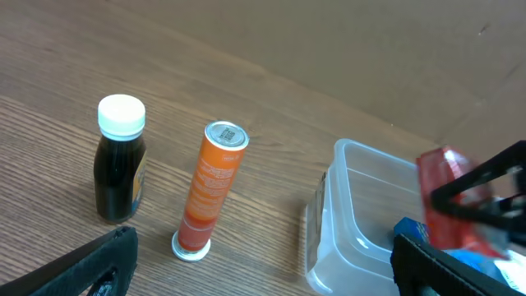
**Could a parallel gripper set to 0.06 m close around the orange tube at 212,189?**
yes

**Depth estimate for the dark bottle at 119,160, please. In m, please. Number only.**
0.190

